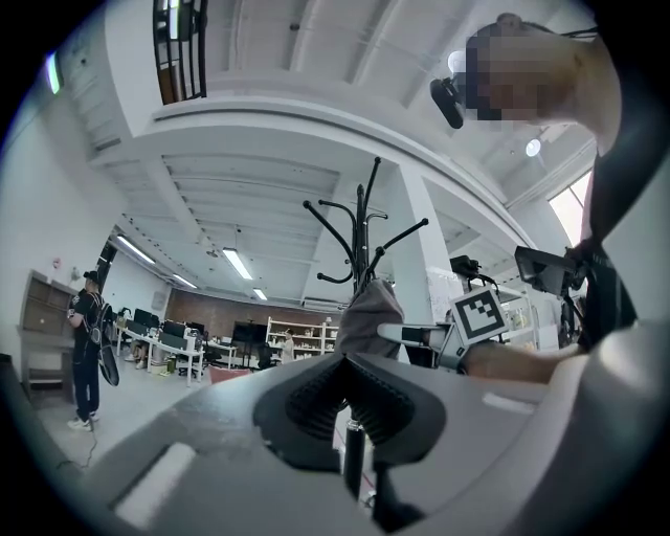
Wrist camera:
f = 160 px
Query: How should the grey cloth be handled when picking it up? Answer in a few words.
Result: Grip a fold and lift gently
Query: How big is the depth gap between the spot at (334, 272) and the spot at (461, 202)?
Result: The spot at (334, 272) sits 186.3 cm further back.
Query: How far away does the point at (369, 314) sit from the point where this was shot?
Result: Estimated at 27.3 cm.
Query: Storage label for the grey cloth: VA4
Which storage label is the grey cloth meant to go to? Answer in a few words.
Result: VA4
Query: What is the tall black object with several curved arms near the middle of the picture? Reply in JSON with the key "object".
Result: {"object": "coat rack"}
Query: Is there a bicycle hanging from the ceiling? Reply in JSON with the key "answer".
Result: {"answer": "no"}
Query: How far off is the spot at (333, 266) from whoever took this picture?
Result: Estimated at 282.6 cm.
